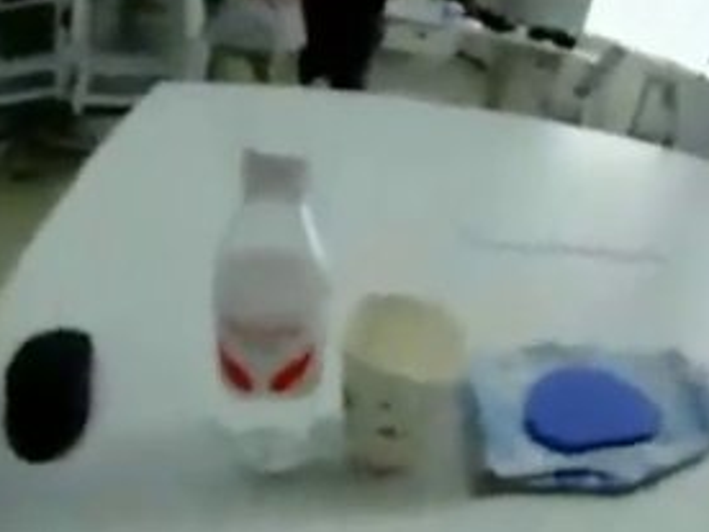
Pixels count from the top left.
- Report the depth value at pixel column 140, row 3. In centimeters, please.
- It's about 197.9 centimeters away.
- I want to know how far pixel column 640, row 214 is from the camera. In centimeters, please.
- I'd say 74.3 centimeters.
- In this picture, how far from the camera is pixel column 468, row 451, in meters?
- I'd estimate 0.321 meters.
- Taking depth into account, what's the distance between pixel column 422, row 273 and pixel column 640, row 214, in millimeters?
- Roughly 448 millimeters.
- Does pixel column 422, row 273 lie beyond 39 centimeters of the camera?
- yes
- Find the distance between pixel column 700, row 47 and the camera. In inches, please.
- The camera is 118.2 inches from pixel column 700, row 47.
